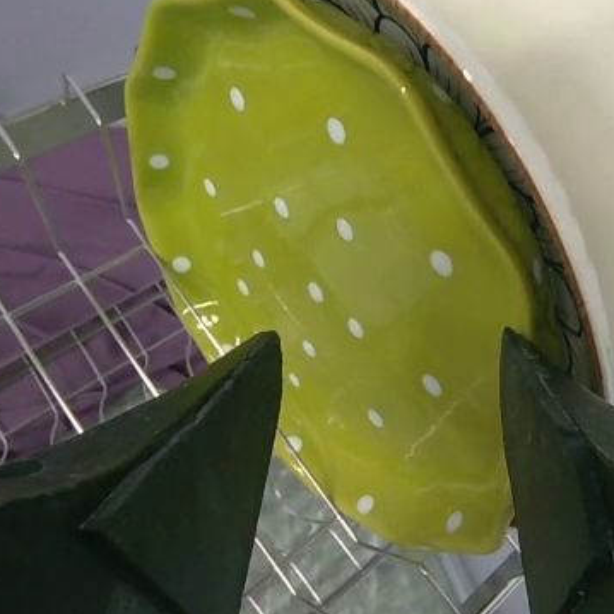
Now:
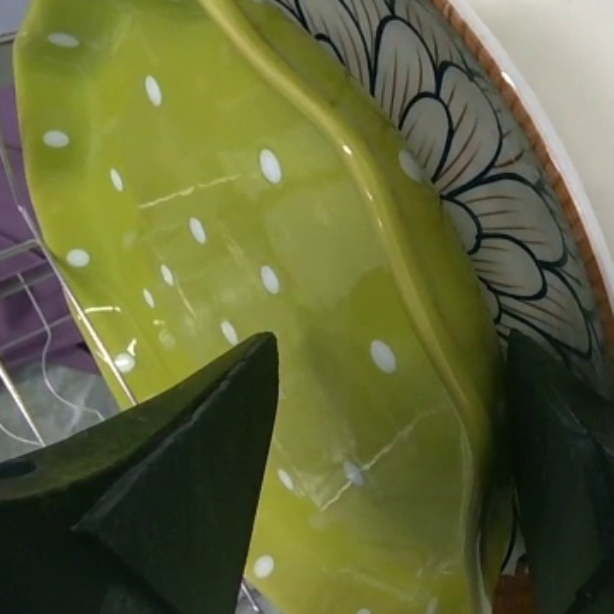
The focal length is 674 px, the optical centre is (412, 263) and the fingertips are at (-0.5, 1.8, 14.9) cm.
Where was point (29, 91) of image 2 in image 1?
[138, 120]
